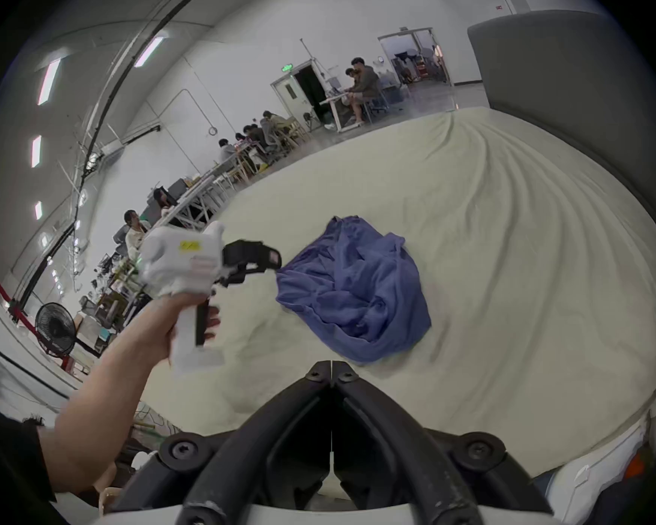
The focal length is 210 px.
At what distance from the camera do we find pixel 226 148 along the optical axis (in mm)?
4185

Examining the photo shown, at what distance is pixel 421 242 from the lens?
1.234 ft

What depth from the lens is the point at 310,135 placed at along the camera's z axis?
17.586ft

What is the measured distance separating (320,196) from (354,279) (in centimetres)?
45.1

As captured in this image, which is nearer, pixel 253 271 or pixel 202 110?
pixel 253 271

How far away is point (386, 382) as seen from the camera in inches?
9.61

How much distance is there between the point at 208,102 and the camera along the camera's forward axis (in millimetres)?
5336

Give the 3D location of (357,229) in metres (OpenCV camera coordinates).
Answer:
(0.064, -0.072, 0.460)

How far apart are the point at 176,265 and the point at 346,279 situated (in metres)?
0.270

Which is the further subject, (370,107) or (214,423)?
(370,107)

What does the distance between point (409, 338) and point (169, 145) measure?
10427mm

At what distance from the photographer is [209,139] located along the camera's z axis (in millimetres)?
6414

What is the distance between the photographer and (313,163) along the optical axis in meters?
1.097

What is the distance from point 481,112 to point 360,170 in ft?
2.707

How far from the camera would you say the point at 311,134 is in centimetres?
535.8

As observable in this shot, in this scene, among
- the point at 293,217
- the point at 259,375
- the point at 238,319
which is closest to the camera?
the point at 259,375

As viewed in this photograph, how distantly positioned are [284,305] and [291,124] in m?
5.740

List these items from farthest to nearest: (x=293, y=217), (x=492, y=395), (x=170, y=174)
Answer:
(x=170, y=174), (x=293, y=217), (x=492, y=395)

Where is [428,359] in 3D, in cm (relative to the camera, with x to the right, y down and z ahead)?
(13.1, 12.5, 23.9)

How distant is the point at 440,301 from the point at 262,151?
508.3 cm

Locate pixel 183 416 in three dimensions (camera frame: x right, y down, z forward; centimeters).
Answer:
(-33.9, 35.5, 33.3)

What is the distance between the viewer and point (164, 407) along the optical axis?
1.228 feet

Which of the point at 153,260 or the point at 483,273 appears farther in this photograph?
the point at 483,273
